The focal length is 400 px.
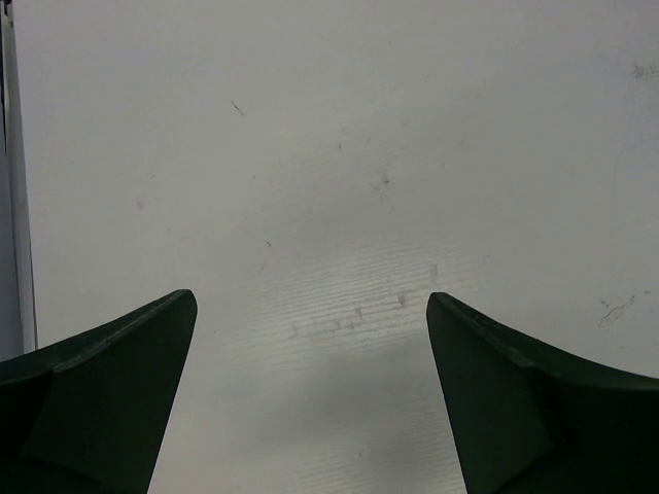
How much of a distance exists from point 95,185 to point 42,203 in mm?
50

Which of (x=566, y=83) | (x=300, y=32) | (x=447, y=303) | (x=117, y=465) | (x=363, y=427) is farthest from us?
(x=300, y=32)

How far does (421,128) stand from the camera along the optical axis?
29.1cm

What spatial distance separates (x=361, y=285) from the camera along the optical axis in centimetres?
27.5

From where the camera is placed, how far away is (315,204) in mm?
292

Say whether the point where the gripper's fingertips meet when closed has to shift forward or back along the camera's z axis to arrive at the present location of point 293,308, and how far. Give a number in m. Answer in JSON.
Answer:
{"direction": "forward", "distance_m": 0.130}

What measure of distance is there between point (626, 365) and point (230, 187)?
11.33 inches

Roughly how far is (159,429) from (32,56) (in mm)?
407

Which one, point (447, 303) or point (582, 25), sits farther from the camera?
point (582, 25)

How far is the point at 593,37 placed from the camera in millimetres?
284

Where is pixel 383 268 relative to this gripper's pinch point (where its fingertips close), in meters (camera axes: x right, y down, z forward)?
(0.045, -0.007, 0.126)

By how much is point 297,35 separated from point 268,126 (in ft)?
0.27

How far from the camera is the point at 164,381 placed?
0.12 metres

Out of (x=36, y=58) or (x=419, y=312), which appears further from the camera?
(x=36, y=58)

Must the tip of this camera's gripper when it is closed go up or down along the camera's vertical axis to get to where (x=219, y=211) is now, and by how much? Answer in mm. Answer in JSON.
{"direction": "up", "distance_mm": 49}

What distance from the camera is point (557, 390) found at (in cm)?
6.7

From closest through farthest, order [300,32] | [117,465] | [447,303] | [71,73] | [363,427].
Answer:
[117,465]
[447,303]
[363,427]
[300,32]
[71,73]

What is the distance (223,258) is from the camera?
295mm

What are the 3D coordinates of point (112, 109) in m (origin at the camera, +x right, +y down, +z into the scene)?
(-0.181, -0.123, 0.339)

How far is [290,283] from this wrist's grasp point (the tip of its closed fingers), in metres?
0.14

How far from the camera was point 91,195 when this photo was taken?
32.5cm

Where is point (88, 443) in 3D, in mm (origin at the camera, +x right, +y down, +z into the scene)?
(-50, 40, 84)

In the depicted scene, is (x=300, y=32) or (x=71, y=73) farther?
(x=71, y=73)

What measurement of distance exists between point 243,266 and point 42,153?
0.699 feet

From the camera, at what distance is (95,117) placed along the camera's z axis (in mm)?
340

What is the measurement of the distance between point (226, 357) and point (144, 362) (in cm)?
17.7

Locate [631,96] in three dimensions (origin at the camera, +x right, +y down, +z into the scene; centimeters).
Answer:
(20.9, -10.8, 27.2)
